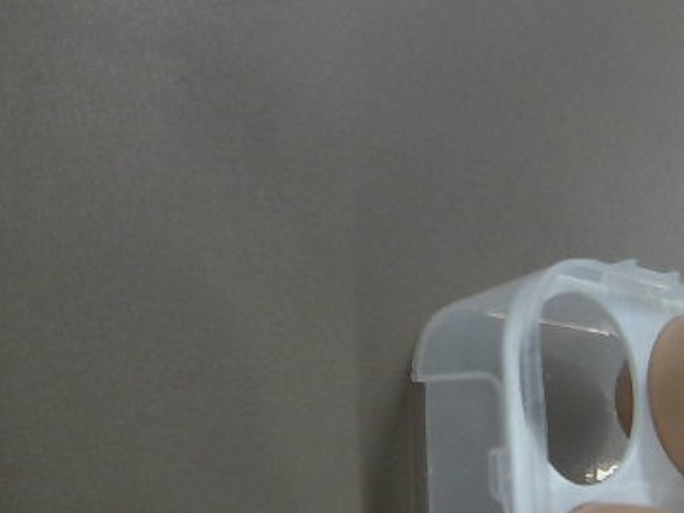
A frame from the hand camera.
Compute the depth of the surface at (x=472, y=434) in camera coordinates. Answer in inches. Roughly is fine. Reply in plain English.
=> Looks like 7 inches.
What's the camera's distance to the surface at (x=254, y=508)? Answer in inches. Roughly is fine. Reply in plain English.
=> The camera is 6 inches from the surface at (x=254, y=508).
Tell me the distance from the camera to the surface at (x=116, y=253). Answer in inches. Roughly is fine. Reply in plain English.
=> That's 6 inches.
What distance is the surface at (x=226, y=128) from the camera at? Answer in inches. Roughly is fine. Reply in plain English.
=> 7 inches from the camera.
